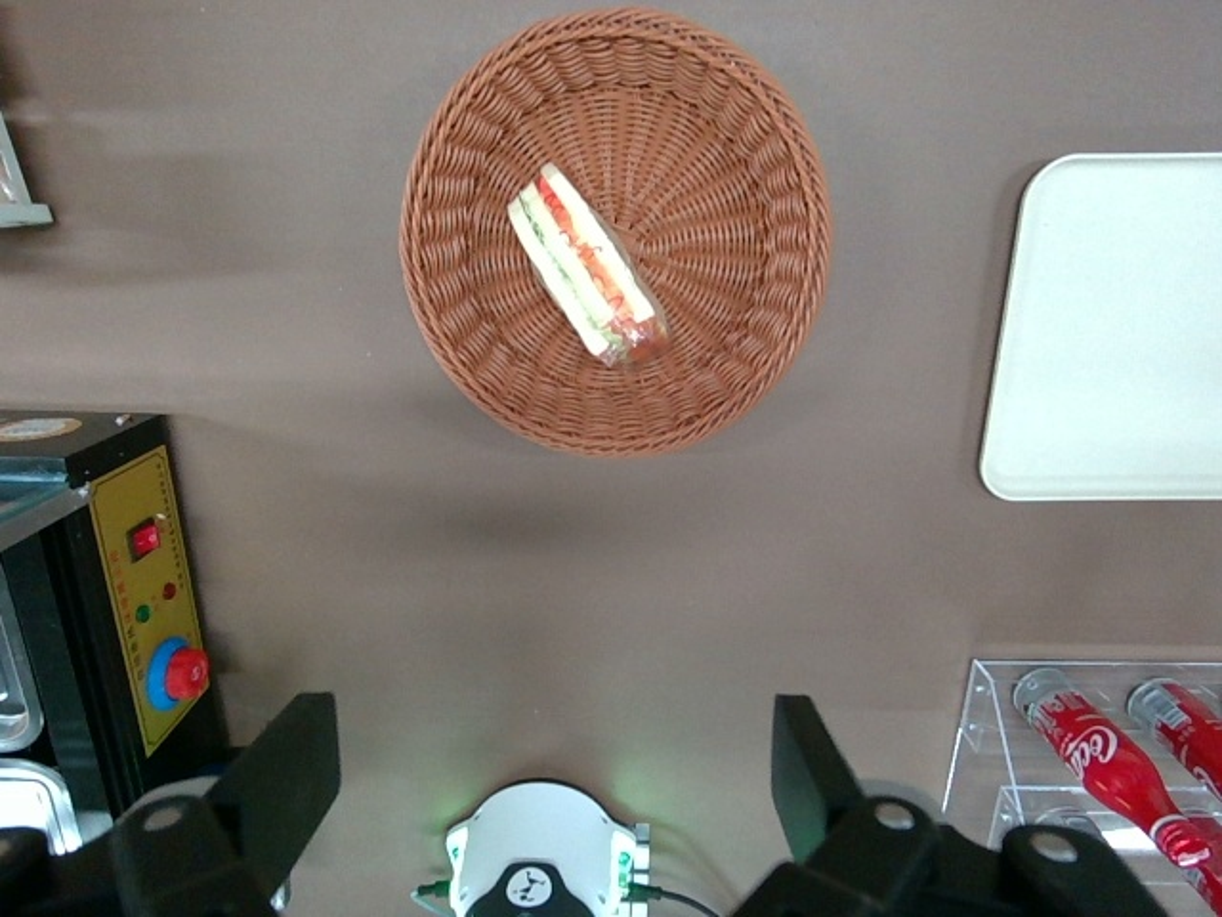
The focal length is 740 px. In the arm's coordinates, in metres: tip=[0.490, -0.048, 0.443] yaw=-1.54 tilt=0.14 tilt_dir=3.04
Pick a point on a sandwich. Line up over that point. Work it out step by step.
Sandwich: pixel (589, 264)
Going straight down, the gripper lands at: (607, 371)
Error right in the picture ≈ -0.008 m
Error up in the picture ≈ 0.083 m
Picture right, in the arm's axes = (cos(yaw), sin(yaw)) = (cos(-1.54), sin(-1.54)) = (0.031, -1.000)
Picture up, in the arm's axes = (-sin(yaw), cos(yaw)) = (1.000, 0.031)
Move = error right · picture right + error up · picture up = -0.008 · (0.031, -1.000) + 0.083 · (1.000, 0.031) = (0.083, 0.011) m
Goal = tip + move = (0.490, -0.048) + (0.083, 0.011) = (0.573, -0.037) m
Length of the move = √(0.083² + 0.011²) = 0.084 m
Lined up already (within 0.02 m)? 0.084 ≥ 0.02, so no
